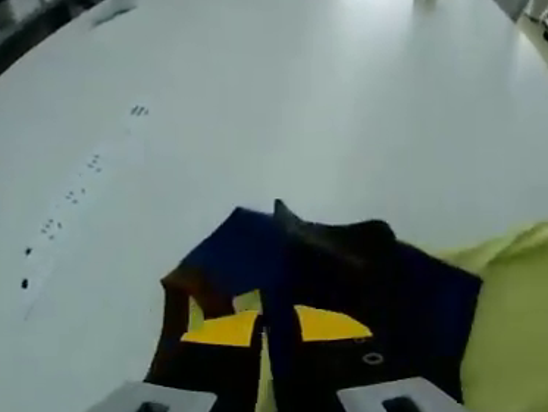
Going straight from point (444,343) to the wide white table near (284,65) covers 34cm.
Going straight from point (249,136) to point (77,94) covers 29cm.
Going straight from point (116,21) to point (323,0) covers 47cm.
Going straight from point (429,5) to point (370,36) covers 26cm.
